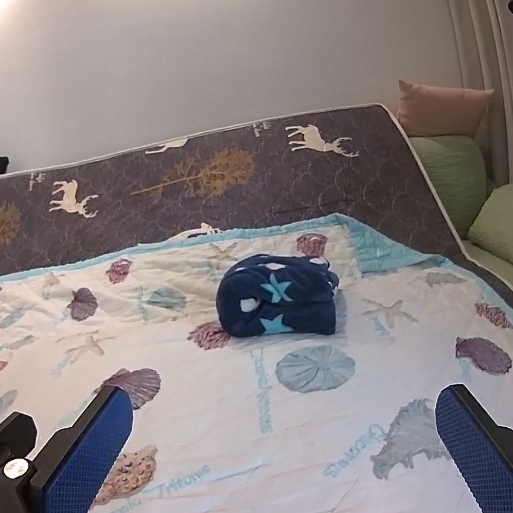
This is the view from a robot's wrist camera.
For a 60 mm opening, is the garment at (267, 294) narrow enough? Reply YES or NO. NO.
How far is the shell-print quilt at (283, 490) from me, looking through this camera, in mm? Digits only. 307
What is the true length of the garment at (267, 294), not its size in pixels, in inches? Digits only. 7.5
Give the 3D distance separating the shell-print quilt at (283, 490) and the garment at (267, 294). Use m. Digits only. 0.329
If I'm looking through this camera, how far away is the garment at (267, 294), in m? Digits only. 0.586
